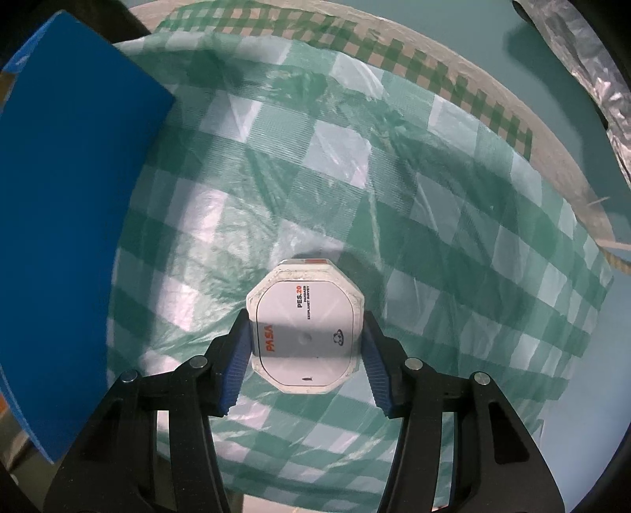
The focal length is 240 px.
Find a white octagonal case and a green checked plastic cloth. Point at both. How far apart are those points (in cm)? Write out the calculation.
White octagonal case: pixel (305, 310), depth ~ 10.5 cm
Green checked plastic cloth: pixel (288, 148), depth ~ 12.2 cm
Gap in the image plane ~ 8.2 cm
Depth gap = 12.2 - 10.5 = 1.7 cm
Distance = sqrt(gap in the image plane**2 + depth gap**2) = sqrt(8.2**2 + 1.7**2) = 8.4 cm
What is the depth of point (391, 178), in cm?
12.1
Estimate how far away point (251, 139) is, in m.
0.123
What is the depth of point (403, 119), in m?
0.116
